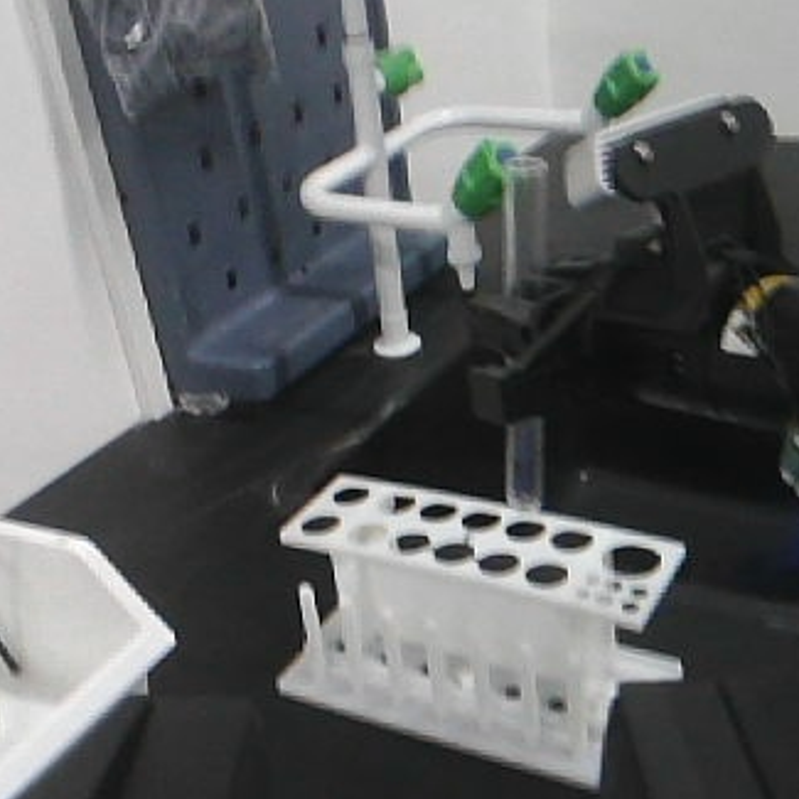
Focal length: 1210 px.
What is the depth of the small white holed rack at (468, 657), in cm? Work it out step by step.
Actual size ≈ 13.4 cm
Edge pixels: (449, 743), (502, 506)
Size in the image = √((502 − 449)² + (743 − 506)²) = 243 px
Distance = focal length × actual size ÷ size in the image = 1210 × 13.4 ÷ 243 = 66.7 cm
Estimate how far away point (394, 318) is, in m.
1.085
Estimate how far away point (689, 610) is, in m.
0.746
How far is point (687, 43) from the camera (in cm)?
150.2
